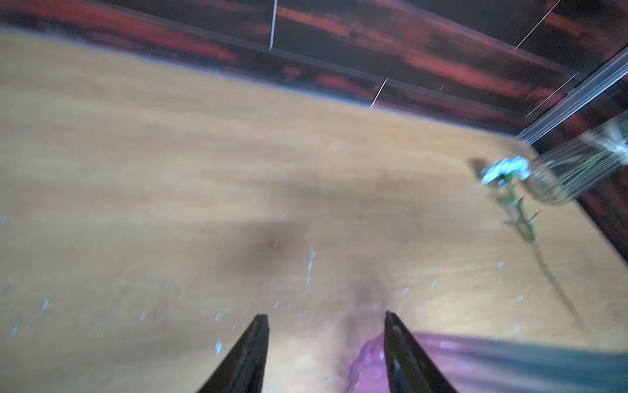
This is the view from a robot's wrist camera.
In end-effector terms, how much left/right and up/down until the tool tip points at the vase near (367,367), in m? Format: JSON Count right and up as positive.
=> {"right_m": 0.042, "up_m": -0.134}
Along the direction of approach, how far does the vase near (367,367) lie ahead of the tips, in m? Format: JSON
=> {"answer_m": 0.053}
